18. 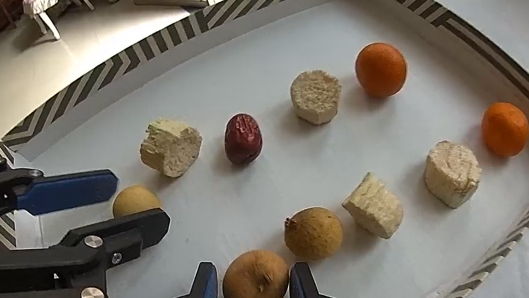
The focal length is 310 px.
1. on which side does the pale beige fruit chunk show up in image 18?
right
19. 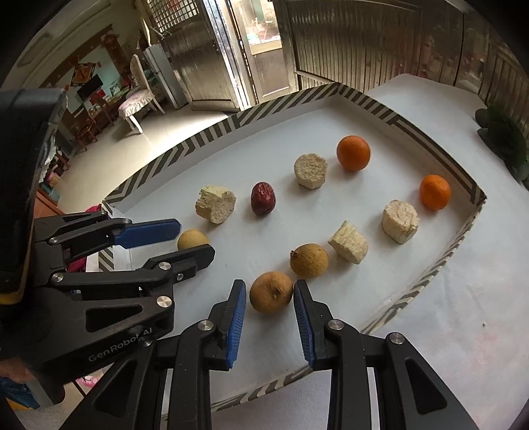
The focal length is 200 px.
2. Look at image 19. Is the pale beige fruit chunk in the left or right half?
right
